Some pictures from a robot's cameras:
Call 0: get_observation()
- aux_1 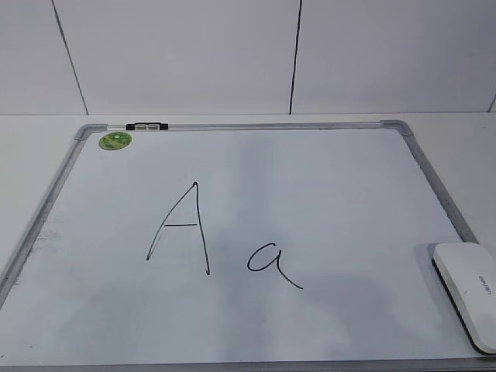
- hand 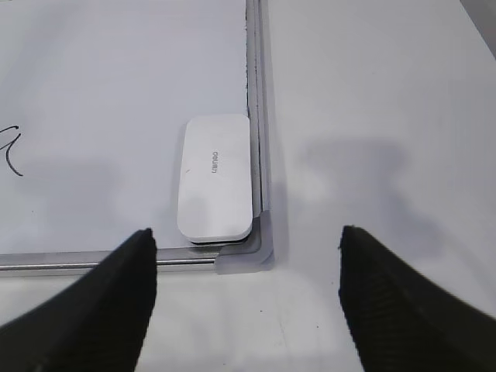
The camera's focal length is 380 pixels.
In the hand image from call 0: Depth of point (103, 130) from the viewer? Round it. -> 16 inches
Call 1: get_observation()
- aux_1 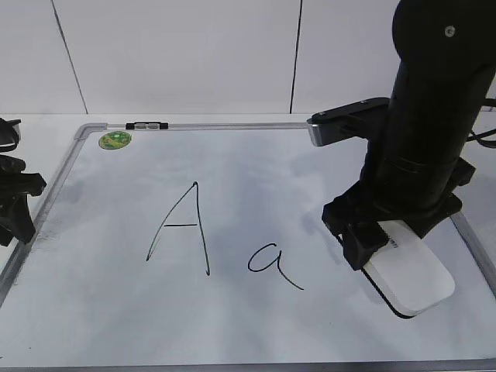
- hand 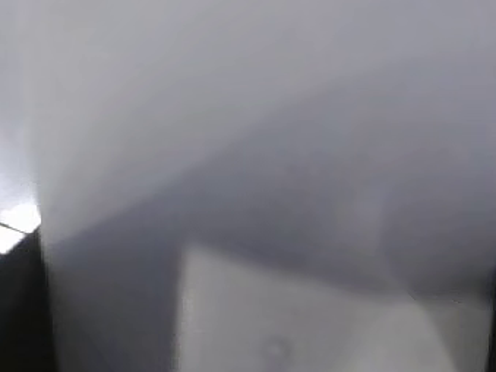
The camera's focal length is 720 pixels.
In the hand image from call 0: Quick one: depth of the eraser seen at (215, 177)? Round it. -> 13 inches
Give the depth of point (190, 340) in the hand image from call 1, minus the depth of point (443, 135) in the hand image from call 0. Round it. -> -11 inches
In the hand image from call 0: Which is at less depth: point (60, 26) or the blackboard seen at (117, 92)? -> the blackboard seen at (117, 92)
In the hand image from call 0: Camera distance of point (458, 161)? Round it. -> 14 inches
